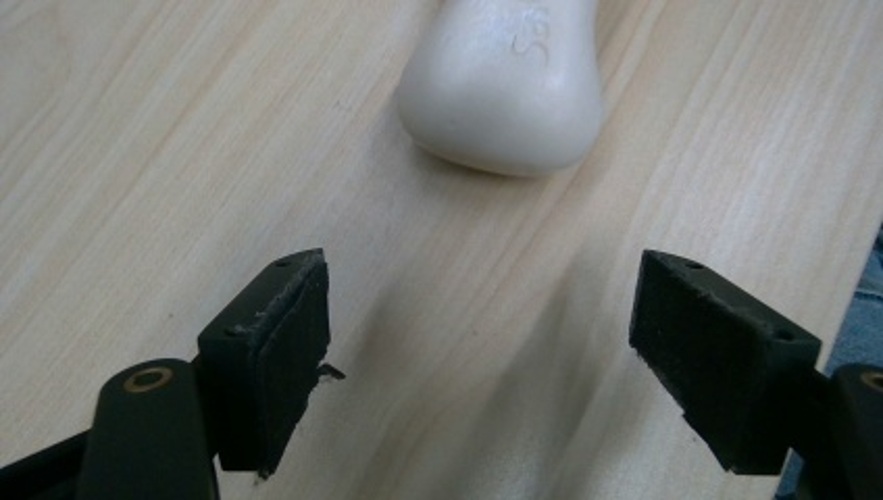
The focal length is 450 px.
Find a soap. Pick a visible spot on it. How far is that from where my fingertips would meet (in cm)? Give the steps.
Where the fingertips would meet: at (480, 280), depth: about 11.4 cm
Soap: at (505, 86), depth: about 10.4 cm
Ahead = object depth - fingertip depth = 10.4 - 11.4 = -1.0 cm
Right of the fingertips: about 0.5 cm
Down from the fingertips: about -4.5 cm
Straight-line distance = sqrt(ahead^2 + right^2 + down^2) = sqrt((-1.0)^2 + 0.5^2 + (-4.5)^2) = 4.6 cm
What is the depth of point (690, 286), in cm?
7.8
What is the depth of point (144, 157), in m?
0.136
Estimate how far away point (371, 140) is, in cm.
13.5
